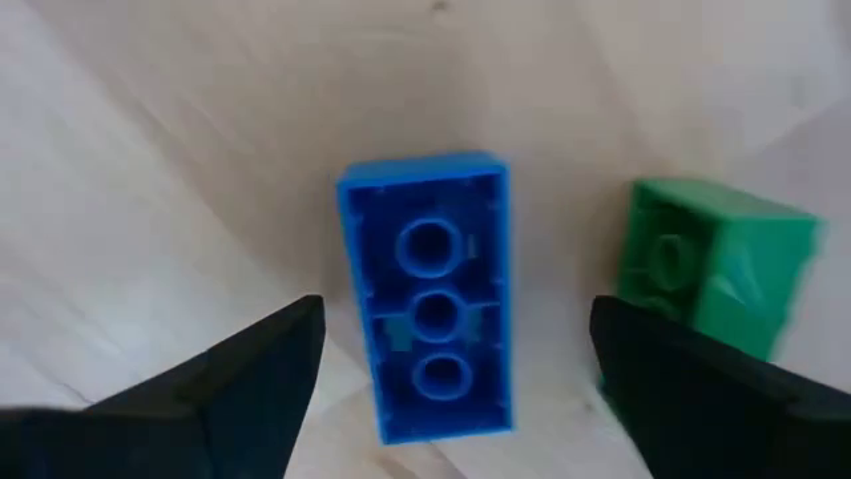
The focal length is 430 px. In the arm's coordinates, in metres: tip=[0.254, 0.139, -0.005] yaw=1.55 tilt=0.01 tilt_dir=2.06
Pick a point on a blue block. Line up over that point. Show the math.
Blue block: pixel (428, 300)
Going straight down, the gripper lands at: (464, 310)
Gap right in the picture ≈ -0.009 m
Gap up in the picture ≈ 0.007 m
Picture right, in the arm's axes = (cos(yaw), sin(yaw)) = (cos(1.55), sin(1.55)) = (0.021, 1.000)
Picture up, in the arm's axes = (-sin(yaw), cos(yaw)) = (-1.000, 0.021)
Move = gap right · picture right + gap up · picture up = -0.009 · (0.021, 1.000) + 0.007 · (-1.000, 0.021) = (-0.007, -0.009) m
New position = tip + move = (0.254, 0.139) + (-0.007, -0.009) = (0.247, 0.130) m
Length of the move = √((-0.007)² + (-0.009)²) = 0.011 m
Lined up already (within 0.02 m)? 0.011 < 0.02, so yes
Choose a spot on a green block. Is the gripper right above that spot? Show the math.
Green block: pixel (712, 260)
Going straight down, the gripper lands at: (464, 310)
Gap right in the picture ≈ 0.044 m
Gap up in the picture ≈ 0.024 m
Picture right, in the arm's axes = (cos(yaw), sin(yaw)) = (cos(1.55), sin(1.55)) = (0.021, 1.000)
Picture up, in the arm's axes = (-sin(yaw), cos(yaw)) = (-1.000, 0.021)
Move = gap right · picture right + gap up · picture up = 0.044 · (0.021, 1.000) + 0.024 · (-1.000, 0.021) = (-0.023, 0.045) m
New position = tip + move = (0.254, 0.139) + (-0.023, 0.045) = (0.231, 0.184) m
Length of the move = √((-0.023)² + 0.045²) = 0.051 m
Lined up (within 0.02 m)? 0.051 ≥ 0.02, so no
